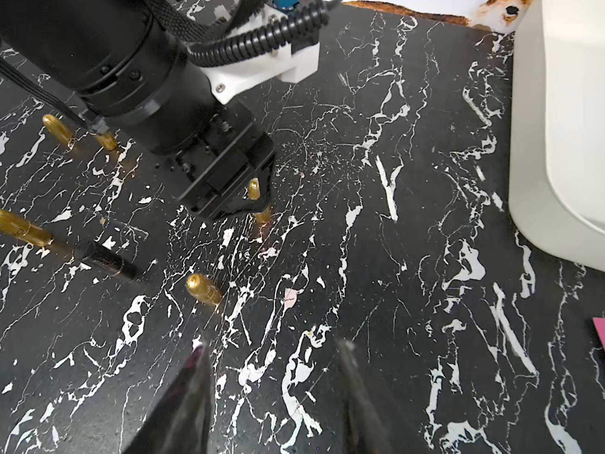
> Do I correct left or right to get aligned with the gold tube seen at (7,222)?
left
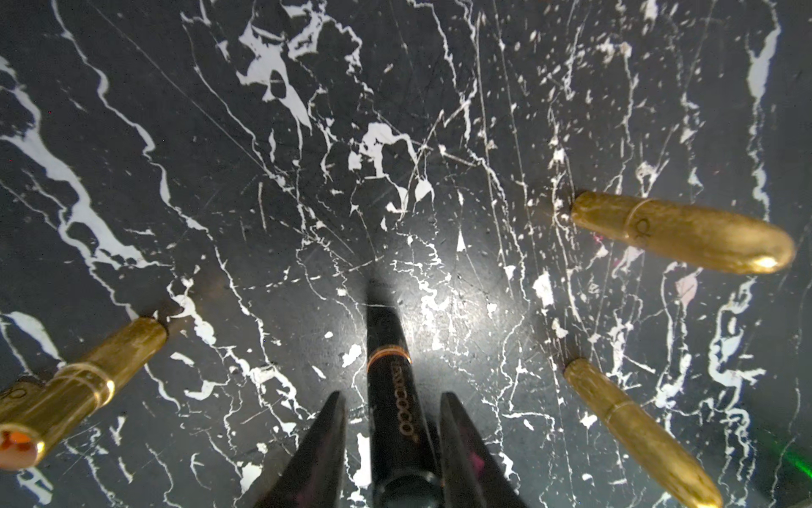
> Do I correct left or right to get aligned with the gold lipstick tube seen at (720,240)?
right
